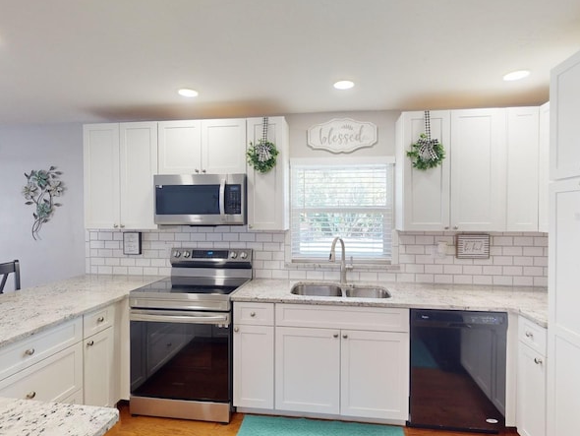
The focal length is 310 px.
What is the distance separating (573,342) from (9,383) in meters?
2.79

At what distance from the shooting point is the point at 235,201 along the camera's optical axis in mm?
2475

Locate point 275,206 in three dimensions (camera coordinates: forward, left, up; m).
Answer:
(2.55, 0.12, 0.10)

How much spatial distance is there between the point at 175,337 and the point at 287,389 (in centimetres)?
90

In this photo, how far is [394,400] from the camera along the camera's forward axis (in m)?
2.12

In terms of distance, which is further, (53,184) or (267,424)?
(53,184)

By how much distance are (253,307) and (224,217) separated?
0.74 meters

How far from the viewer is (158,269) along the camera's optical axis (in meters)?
3.01

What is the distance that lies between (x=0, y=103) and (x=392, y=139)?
3.32 m

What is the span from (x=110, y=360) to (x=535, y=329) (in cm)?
283

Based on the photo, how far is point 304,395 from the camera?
7.25 ft

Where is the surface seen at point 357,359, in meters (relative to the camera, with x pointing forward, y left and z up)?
(2.15, -0.47, -0.99)

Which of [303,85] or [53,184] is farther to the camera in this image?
[53,184]

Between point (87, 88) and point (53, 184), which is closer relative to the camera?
point (87, 88)

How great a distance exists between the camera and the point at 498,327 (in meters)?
2.00

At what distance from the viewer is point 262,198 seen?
8.41 ft

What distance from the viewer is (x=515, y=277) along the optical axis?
256 cm

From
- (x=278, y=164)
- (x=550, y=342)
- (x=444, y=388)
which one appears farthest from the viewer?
(x=278, y=164)

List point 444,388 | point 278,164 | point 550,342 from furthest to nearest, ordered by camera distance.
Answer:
point 278,164
point 444,388
point 550,342

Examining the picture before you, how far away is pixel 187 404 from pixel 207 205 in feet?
4.86

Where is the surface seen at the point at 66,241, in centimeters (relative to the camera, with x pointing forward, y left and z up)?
(317, 226, -24)

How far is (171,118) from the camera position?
3.00 metres

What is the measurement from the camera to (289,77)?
2.06m
